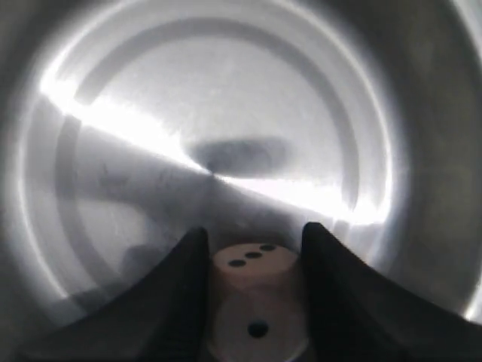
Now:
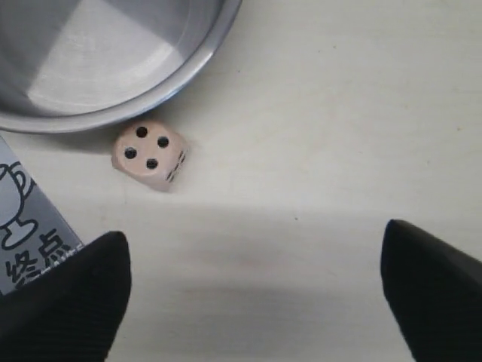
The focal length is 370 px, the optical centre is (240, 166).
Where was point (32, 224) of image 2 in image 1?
out of view
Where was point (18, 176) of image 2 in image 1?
out of view
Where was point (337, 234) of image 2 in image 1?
out of view
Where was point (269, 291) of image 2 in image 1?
out of view
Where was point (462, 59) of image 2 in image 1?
out of view
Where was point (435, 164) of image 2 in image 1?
out of view
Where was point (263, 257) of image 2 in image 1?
out of view
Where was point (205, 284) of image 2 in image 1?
out of view
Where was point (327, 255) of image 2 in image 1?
out of view
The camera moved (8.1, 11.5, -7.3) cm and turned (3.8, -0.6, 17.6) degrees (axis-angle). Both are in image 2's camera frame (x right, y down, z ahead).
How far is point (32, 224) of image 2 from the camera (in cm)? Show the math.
In image 1: out of view, so can't triangulate
Depth by eye: about 20.3 cm
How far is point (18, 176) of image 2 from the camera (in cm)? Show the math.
In image 1: out of view, so can't triangulate
Depth by eye: about 20.6 cm
